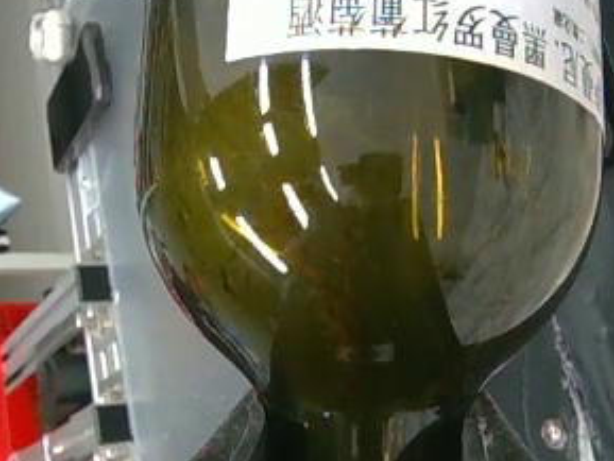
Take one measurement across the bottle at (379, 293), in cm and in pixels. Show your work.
True size ≈ 5.6 cm
Endpoints: (173, 293), (561, 293)
Size in the image = 561 - 173 = 388 px
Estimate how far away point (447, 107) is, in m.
0.103
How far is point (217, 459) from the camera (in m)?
0.108
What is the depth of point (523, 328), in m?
0.122
